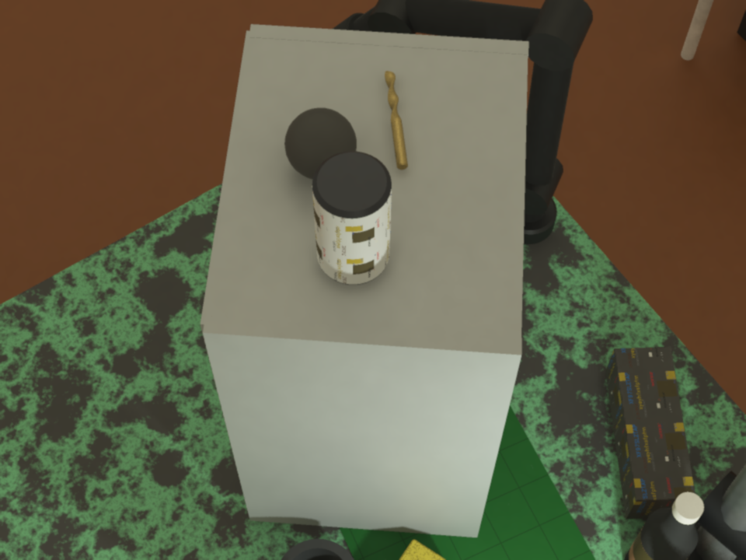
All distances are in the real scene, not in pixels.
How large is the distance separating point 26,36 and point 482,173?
1856 millimetres

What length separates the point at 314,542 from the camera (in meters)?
1.526

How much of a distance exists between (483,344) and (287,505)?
492 millimetres

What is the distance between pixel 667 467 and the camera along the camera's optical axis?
5.084 ft

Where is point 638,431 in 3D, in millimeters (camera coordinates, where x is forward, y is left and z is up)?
(1572, -324, -185)

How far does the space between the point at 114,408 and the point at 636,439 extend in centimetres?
66.1

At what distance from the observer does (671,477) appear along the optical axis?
5.064 feet

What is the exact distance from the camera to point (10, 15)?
2.830 meters

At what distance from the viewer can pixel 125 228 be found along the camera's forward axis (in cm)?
256.8

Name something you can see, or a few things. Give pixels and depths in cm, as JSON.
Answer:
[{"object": "ball", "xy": [317, 139], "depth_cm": 115.5}, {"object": "box", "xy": [648, 429], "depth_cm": 157.3}]

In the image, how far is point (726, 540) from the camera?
1.432m

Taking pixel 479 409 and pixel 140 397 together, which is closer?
pixel 479 409

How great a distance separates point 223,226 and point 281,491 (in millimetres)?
421

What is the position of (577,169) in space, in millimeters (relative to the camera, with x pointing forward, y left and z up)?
(2639, -420, 226)

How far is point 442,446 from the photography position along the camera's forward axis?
1.324 m

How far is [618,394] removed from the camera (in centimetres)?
161.2

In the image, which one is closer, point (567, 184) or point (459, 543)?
point (459, 543)

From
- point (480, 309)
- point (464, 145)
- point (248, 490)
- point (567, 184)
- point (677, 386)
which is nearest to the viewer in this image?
point (480, 309)
